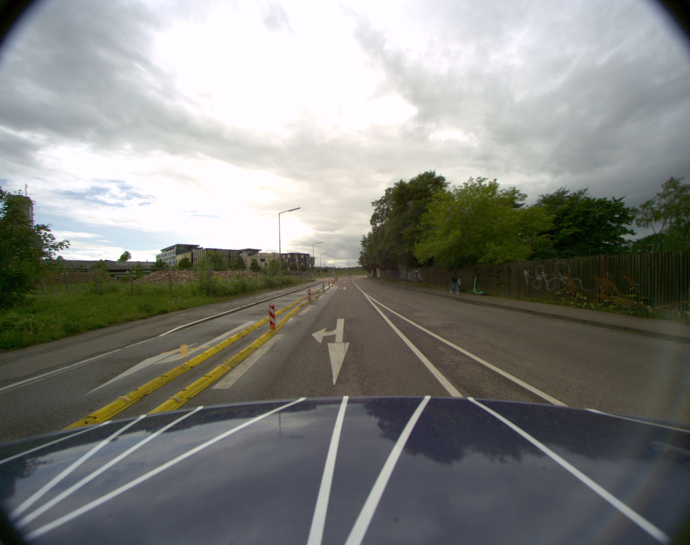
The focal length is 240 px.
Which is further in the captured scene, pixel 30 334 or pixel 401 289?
pixel 401 289

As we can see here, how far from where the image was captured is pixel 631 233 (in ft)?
149

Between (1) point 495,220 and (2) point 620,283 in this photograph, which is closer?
(2) point 620,283

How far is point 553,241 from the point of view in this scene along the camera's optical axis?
50398 millimetres

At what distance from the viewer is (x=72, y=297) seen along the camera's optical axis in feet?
53.8

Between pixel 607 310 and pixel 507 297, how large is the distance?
523 cm

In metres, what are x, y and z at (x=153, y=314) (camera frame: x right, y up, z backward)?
(-7.53, -1.54, -9.48)

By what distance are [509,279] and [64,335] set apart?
723 inches

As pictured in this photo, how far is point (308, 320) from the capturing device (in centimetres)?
884

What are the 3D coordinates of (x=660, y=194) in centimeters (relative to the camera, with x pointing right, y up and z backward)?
(6357, 1629, -4908)

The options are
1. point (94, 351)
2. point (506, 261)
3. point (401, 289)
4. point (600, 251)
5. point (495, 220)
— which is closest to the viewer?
point (94, 351)

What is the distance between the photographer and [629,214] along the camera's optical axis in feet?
172

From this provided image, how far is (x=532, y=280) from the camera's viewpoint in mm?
12342

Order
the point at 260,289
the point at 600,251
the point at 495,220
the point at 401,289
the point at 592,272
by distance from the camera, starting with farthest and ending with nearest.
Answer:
the point at 600,251, the point at 401,289, the point at 260,289, the point at 495,220, the point at 592,272

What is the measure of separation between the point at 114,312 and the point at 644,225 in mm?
82851

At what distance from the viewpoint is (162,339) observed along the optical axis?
6.60 m

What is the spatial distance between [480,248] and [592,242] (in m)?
47.7

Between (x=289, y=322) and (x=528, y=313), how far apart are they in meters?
9.36

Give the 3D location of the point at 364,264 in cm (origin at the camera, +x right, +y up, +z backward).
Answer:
(516, 325, -7058)

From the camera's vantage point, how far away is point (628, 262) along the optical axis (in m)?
8.37

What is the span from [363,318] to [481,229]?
11.3m

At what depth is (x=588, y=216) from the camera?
46252 millimetres

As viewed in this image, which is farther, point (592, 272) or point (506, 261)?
point (506, 261)
